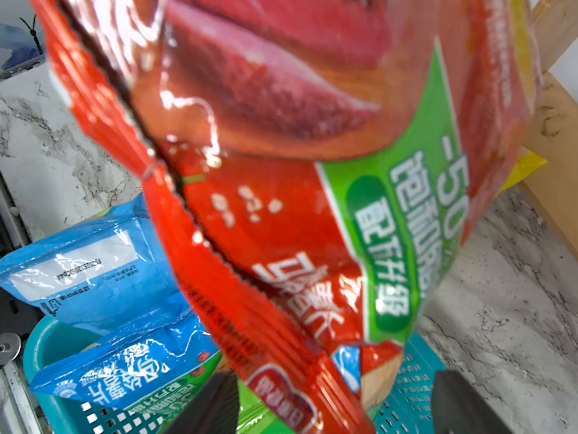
(1) Let me know the depth of the spot at [269, 427].
Options: 15.1 inches | 7.6 inches | 59.2 inches | 29.9 inches
Solution: 7.6 inches
(2) The spot at [559, 223] is further than the spot at [413, 80] by how much?
Options: 6.4 inches | 11.4 inches
Solution: 11.4 inches
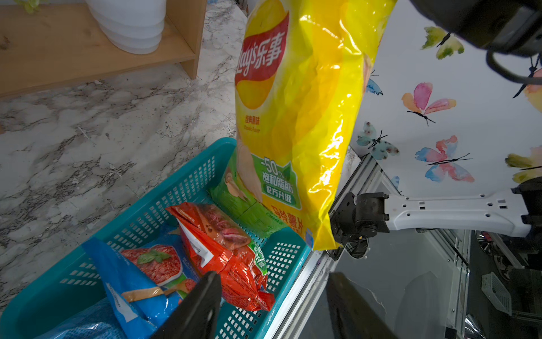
(3) Let me know the depth of the spot at [411, 121].
Options: 95.5 inches | 47.1 inches | 23.2 inches
Solution: 23.2 inches
(4) The spot at [268, 247] is further than the spot at [67, 268] by how much?
Options: 1.8 inches | 3.9 inches | 8.4 inches | 18.0 inches
Solution: 8.4 inches
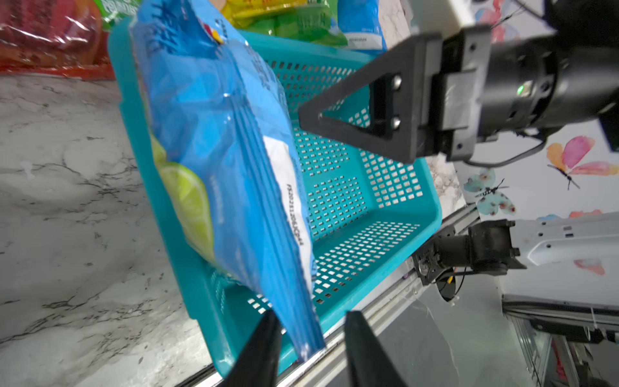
(5) Let me know the depth of the spot at [148, 60].
Options: 5.5 inches | 3.4 inches | 2.1 inches | 8.9 inches
Solution: 3.4 inches
(6) The spot at [104, 286] is further than the spot at [184, 296] by how much?
Options: 2.1 inches | 1.3 inches
Solution: 2.1 inches
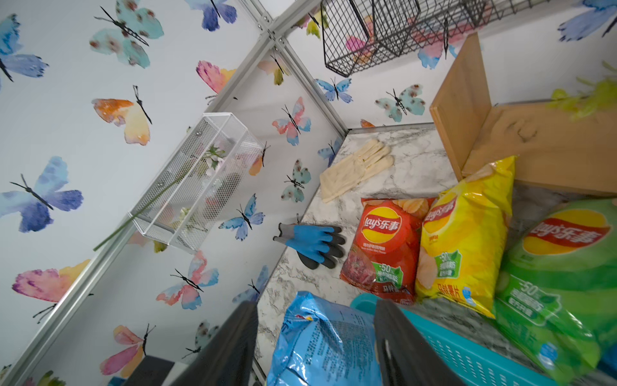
(7) Let me know the depth of the spot at [90, 368].
Options: 5.6 inches | 10.2 inches | 18.6 inches | 33.9 inches
Solution: 18.6 inches
(8) The spot at [158, 86] is further than the spot at [544, 91] by how much?
Options: 4.1 inches | 8.9 inches
Solution: 4.1 inches
